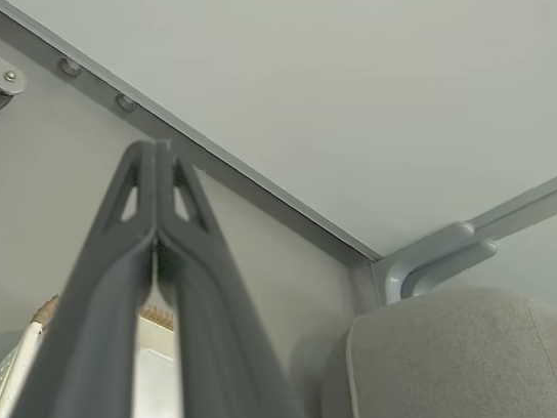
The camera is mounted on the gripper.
Range to pixel x=466, y=309 in centimeters? Return JSON. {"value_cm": 67.7}
For this image, determine the depth of pixel x=359, y=342. Use centimeters. Return JSON. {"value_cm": 74.0}
How far from the camera would you say pixel x=526, y=277 is in centimeters? Return JSON. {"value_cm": 108.0}
What's the z-distance of pixel x=312, y=297 from the camera in centimeters? Return JSON. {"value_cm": 94.3}
What's the distance from my viewpoint to pixel x=415, y=364 in centimeters? Return JSON. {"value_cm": 66.7}
How far does pixel x=291, y=176 lie from the point of view of this shot in centimeters? Return JSON. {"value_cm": 87.3}
I'm wondering how far pixel x=415, y=364 is from pixel x=312, y=297. Use centimeters. Return JSON. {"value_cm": 29.4}
